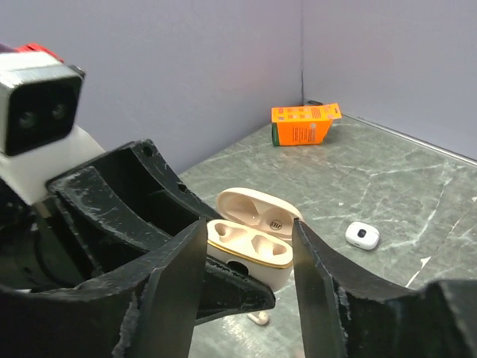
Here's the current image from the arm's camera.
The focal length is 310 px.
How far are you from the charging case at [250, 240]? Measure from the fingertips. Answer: 2.5 cm.
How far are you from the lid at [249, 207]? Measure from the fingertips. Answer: 3.5 cm.
